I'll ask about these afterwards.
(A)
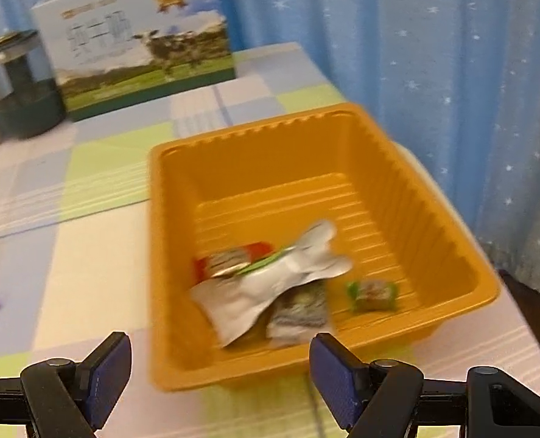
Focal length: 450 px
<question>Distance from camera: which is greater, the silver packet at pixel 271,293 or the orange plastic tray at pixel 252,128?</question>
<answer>I'd go with the orange plastic tray.</answer>
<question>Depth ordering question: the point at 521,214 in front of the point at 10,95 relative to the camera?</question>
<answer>nope</answer>
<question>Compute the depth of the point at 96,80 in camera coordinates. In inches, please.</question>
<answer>Looks like 25.3 inches.</answer>
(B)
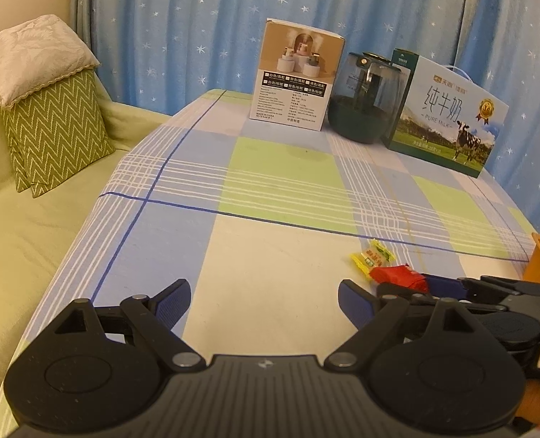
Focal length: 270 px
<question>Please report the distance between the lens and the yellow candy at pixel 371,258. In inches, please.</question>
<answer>I'd estimate 9.3 inches.</answer>
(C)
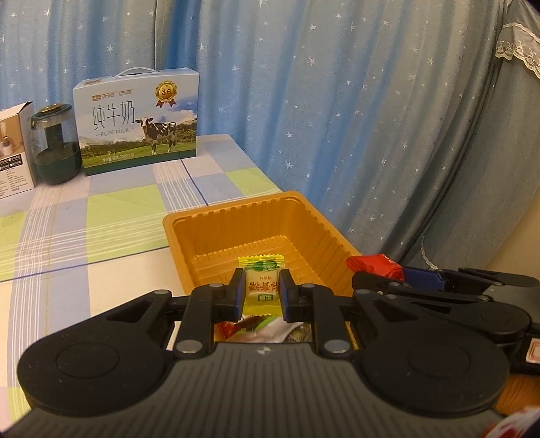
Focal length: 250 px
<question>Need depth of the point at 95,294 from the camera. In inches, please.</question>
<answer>Around 10.4 inches.</answer>
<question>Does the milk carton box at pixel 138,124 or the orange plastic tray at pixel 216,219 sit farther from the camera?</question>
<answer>My answer is the milk carton box.</answer>
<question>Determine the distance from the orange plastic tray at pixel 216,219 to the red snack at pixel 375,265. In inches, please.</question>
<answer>They're about 8.7 inches apart.</answer>
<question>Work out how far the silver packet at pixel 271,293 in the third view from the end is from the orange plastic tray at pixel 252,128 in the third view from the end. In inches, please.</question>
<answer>~7.4 inches</answer>
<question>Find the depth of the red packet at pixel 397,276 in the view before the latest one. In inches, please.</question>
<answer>It's roughly 7.8 inches from the lens.</answer>
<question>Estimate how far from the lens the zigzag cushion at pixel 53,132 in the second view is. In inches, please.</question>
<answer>It's 25.3 inches away.</answer>
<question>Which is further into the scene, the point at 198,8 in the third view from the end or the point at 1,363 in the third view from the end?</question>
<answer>The point at 198,8 in the third view from the end, by depth.</answer>
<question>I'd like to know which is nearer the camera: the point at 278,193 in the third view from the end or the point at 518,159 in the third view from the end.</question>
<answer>Pretty sure it's the point at 278,193 in the third view from the end.</answer>
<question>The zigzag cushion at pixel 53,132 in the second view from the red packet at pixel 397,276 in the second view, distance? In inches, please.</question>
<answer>They're about 39.2 inches apart.</answer>
